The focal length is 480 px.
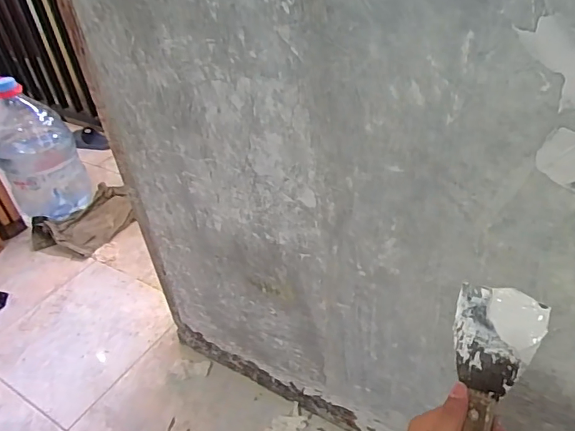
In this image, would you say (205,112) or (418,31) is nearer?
(418,31)

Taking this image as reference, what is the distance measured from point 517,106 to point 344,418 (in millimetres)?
719

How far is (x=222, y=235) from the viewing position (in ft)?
2.63

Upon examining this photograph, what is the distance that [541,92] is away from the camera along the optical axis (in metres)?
0.40

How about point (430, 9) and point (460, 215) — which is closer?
point (430, 9)

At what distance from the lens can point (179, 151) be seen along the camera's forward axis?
731mm

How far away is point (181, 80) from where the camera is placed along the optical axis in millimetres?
640

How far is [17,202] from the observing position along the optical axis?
150.3cm

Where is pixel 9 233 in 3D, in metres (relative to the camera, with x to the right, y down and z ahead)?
(-0.907, 0.058, 1.574)

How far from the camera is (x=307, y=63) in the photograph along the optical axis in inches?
20.34

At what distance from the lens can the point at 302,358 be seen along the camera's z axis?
35.21 inches

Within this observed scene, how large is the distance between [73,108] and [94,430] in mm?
1458

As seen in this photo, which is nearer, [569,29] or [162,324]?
[569,29]

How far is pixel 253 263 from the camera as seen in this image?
77.8 centimetres

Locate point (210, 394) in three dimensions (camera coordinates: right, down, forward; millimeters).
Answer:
(-169, 392, 1047)

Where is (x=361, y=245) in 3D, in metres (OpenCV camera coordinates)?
(0.098, 0.039, 0.626)

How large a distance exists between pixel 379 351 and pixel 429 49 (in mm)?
477

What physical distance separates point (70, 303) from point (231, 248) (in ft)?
2.51

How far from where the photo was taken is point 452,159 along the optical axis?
0.48 meters

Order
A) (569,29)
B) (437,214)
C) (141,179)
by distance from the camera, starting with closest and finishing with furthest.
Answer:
(569,29) → (437,214) → (141,179)

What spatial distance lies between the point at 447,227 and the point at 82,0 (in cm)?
57.2

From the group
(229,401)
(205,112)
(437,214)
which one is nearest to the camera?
(437,214)

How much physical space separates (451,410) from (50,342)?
3.688 feet
